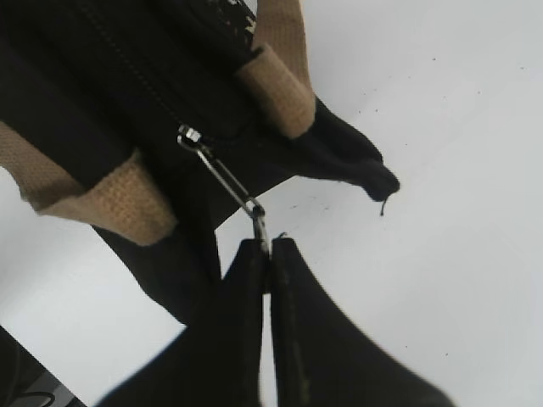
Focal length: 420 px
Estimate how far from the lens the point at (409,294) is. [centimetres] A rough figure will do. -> 35 cm.
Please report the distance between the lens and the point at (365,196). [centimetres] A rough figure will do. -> 33 cm.
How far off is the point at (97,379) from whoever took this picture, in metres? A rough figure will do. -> 0.33 m.
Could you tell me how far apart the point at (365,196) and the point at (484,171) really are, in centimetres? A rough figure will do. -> 10 cm.
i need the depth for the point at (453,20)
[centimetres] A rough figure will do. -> 31 cm.
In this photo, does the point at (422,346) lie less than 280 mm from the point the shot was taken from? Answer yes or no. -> No.
